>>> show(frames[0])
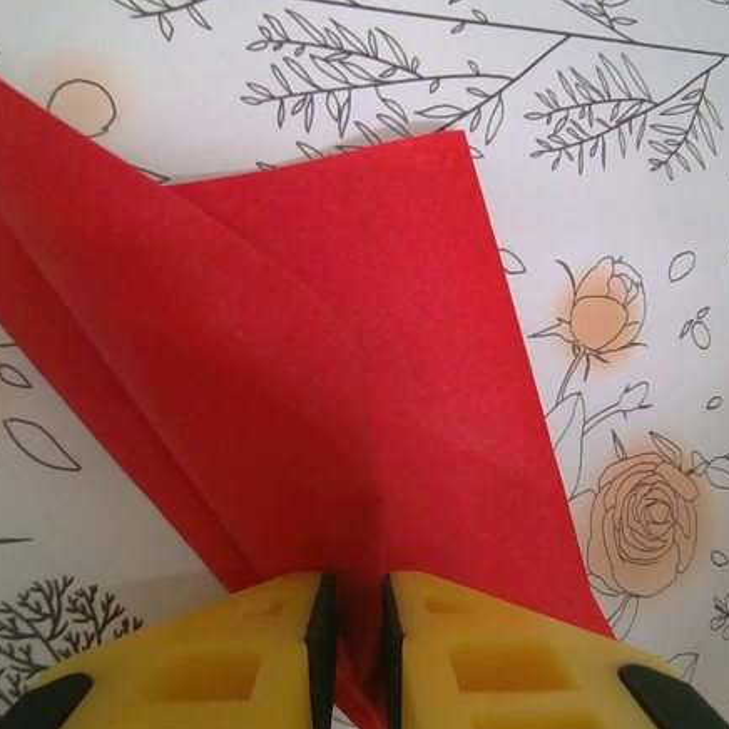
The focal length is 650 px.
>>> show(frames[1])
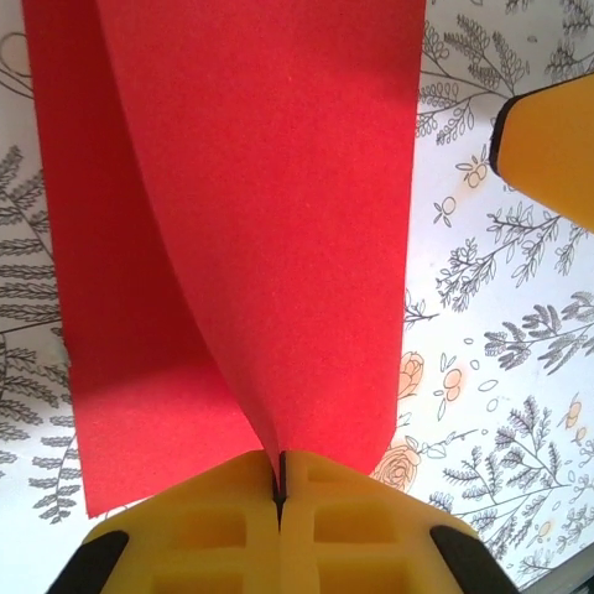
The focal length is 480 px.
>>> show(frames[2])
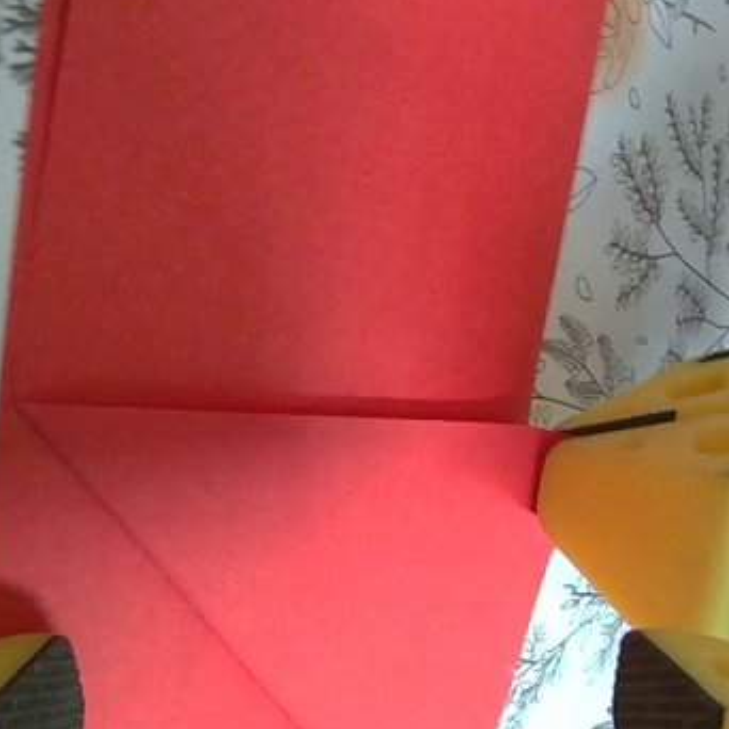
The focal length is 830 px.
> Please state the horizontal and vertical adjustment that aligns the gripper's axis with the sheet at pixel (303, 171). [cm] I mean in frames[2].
Move 0.5cm left and 4.8cm up.
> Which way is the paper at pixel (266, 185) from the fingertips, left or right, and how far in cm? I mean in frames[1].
Roughly 0.3cm left for the paper at pixel (266, 185).
